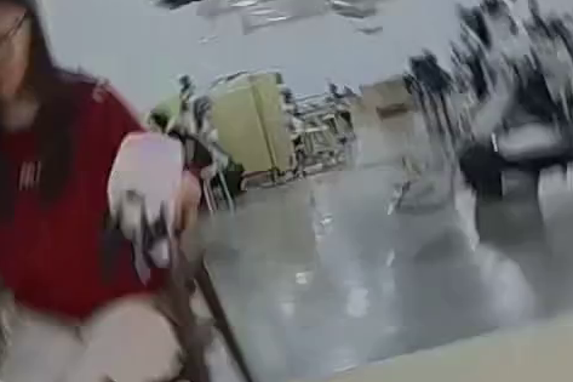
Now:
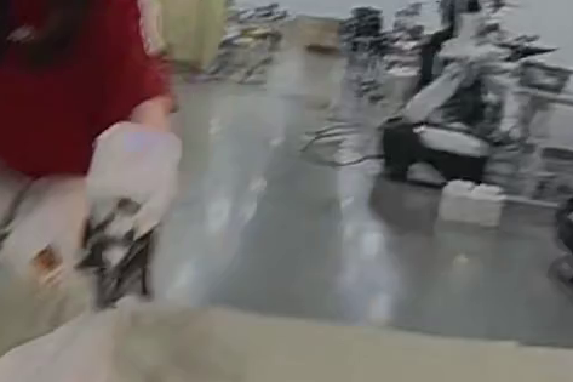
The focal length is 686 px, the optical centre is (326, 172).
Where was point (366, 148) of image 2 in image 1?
[454, 181]
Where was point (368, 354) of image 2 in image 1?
[433, 371]
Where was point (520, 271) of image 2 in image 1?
out of view
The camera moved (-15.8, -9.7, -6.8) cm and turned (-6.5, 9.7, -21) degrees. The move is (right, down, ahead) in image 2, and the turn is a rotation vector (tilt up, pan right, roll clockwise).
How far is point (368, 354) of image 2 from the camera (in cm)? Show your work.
Same point in image 1: (433, 371)
Lens distortion: too large to triangulate
Estimated depth ≈ 99.5 cm
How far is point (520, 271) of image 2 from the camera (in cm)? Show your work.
Same point in image 1: out of view, so can't triangulate
Estimated depth ≈ 298.1 cm
